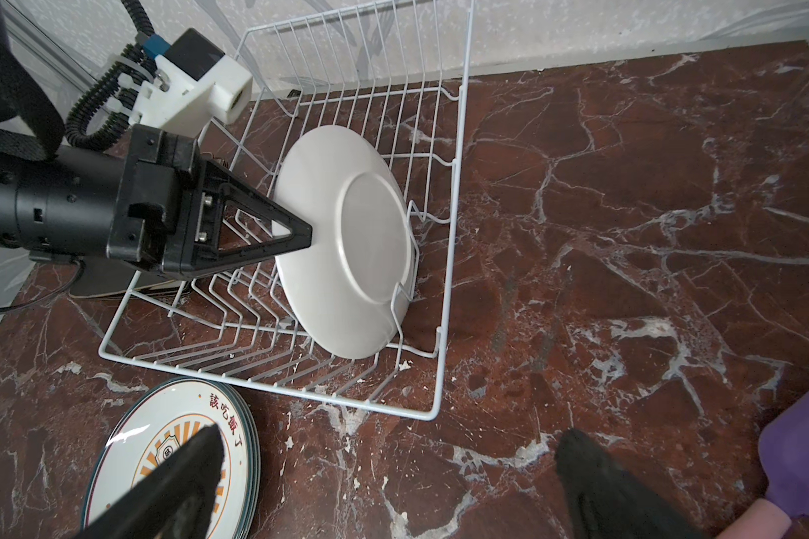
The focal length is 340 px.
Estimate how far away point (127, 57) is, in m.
0.212
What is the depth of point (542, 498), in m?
0.282
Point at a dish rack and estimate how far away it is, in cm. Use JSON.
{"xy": [368, 67], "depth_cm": 56.3}
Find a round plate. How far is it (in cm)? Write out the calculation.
Position in the image: (338, 188)
Edges: (340, 126), (348, 357)
Size in pixels = √((348 - 340)² + (357 - 126)²) = 231 px
Real size ≈ 19.6 cm
Depth = focal length · real size / size in pixels = 340 · 19.6 / 231 = 28.8 cm
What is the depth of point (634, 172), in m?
0.372
